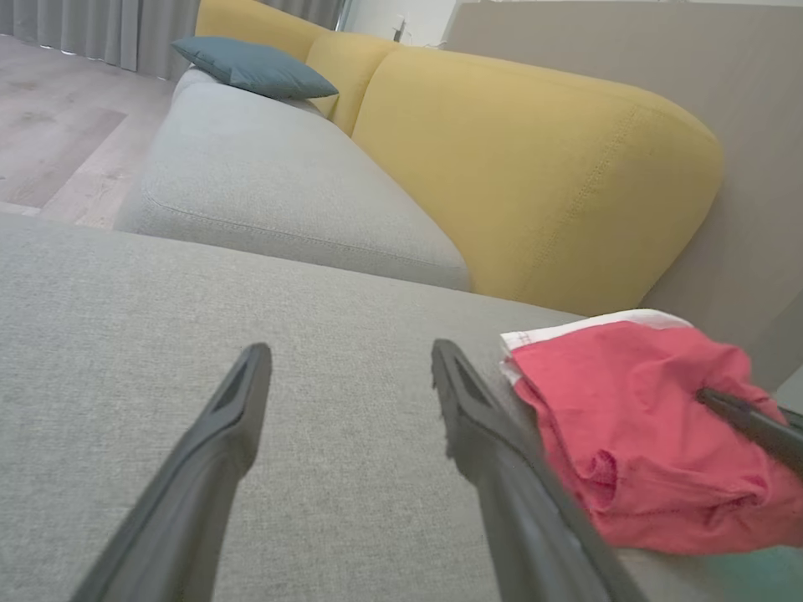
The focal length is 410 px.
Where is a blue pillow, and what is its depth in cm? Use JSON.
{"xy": [246, 65], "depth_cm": 141.7}
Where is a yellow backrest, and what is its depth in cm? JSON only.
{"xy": [554, 164], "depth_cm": 63.4}
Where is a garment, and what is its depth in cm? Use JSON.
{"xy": [685, 492], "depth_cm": 21.6}
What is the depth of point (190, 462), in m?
0.07
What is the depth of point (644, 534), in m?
0.23
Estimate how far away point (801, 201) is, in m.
0.58
